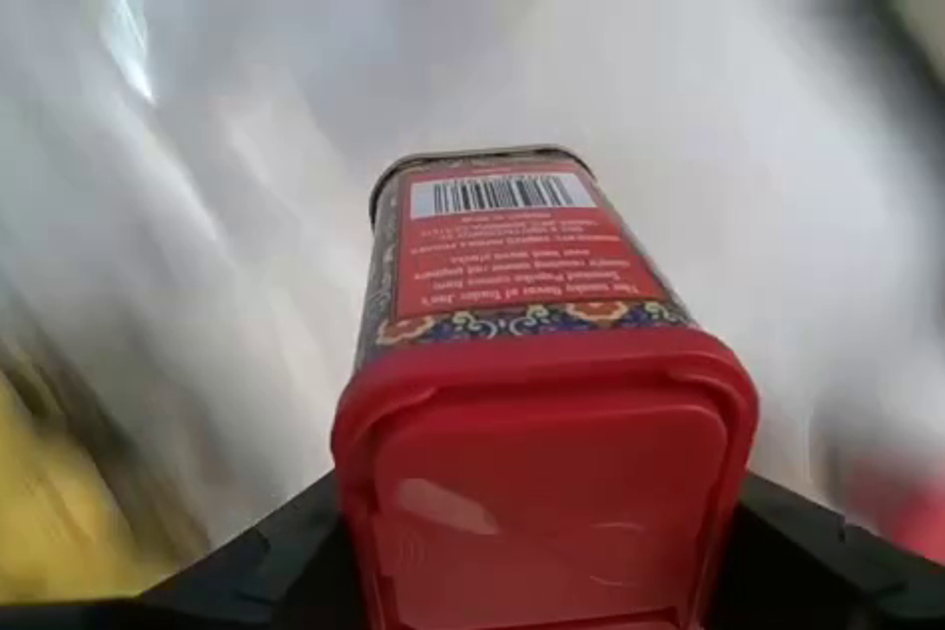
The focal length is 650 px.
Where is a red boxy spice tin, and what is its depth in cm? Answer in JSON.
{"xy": [545, 425], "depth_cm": 6.6}
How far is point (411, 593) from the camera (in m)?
0.078
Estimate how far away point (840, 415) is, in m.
0.320
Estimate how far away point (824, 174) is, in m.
0.306
